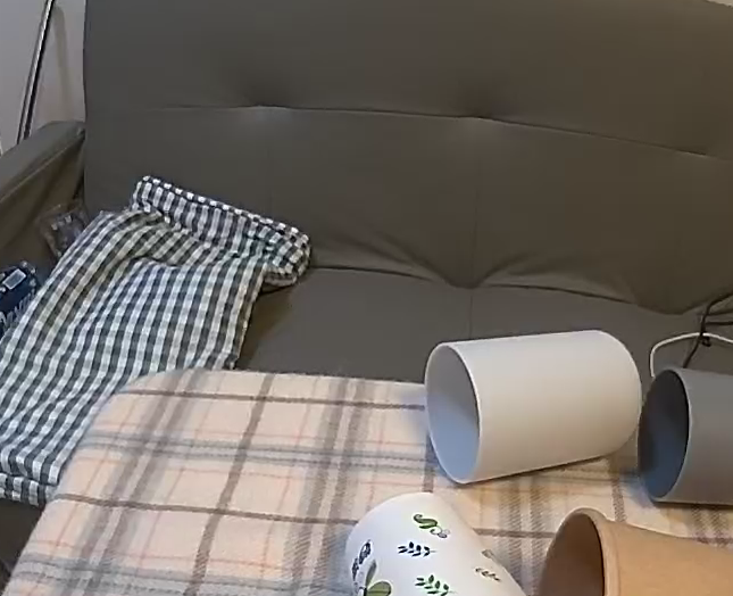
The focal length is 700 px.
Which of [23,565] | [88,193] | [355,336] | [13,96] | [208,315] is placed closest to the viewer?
[23,565]

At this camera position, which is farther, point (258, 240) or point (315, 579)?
point (258, 240)

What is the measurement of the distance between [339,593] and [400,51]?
2.553ft

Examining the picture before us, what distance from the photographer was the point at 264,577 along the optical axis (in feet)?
0.966

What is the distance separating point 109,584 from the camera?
28.3 cm

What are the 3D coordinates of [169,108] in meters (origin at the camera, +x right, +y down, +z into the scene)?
(-0.280, -0.283, 0.972)

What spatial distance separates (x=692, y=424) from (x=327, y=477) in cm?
18.9

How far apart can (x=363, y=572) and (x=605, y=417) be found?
163 millimetres

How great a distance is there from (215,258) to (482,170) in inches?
14.88

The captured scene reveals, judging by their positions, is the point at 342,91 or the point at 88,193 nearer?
the point at 342,91

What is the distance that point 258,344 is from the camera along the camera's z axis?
828mm

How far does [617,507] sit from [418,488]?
109mm

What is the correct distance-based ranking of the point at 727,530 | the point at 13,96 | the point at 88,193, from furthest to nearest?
1. the point at 13,96
2. the point at 88,193
3. the point at 727,530

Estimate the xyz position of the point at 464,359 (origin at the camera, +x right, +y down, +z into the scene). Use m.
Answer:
(0.047, 0.029, 0.331)

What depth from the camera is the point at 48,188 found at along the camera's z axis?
0.961m

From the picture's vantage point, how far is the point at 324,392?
41.8 centimetres

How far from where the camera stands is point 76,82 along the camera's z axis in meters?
1.090

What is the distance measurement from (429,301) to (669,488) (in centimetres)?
61.4

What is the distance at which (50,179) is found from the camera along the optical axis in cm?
96.8

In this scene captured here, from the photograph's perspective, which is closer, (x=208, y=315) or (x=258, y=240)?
(x=208, y=315)

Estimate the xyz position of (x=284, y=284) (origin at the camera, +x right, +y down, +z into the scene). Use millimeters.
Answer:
(-108, -18, 929)

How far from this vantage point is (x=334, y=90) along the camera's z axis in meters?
0.938

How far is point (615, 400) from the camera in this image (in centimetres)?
34.4
